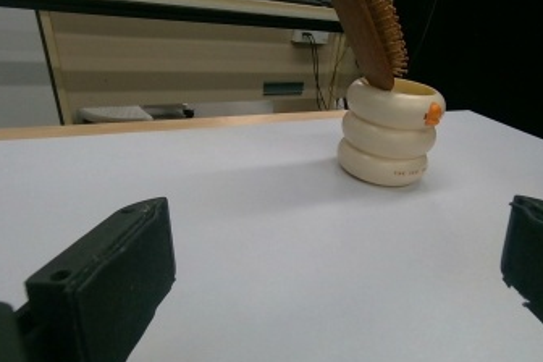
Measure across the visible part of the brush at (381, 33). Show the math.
True size ≈ 4.6 cm
Edges: (352, 46), (399, 26)
Apparent size = √((399 − 352)² + (46 − 26)²) = 51 px
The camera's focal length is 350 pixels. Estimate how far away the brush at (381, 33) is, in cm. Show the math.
Distance = focal length × true size / apparent size = 350 × 4.6 / 51 = 31.6 cm
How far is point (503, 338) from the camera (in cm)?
21.7
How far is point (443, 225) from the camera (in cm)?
32.6
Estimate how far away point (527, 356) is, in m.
0.207
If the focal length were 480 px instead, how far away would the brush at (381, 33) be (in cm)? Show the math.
Distance = focal length × true size / apparent size = 480 × 4.6 / 51 = 43.3 cm
